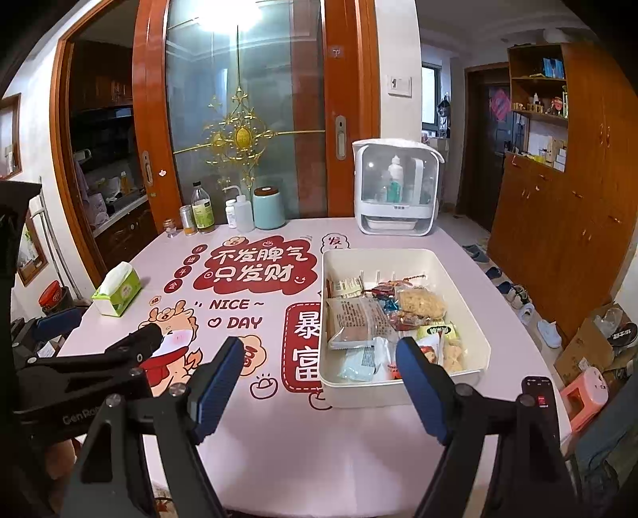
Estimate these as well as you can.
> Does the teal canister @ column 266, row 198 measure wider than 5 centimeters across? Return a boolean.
true
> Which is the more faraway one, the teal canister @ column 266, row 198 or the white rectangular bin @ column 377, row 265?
the teal canister
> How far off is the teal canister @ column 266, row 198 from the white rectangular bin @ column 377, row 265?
about 448 millimeters
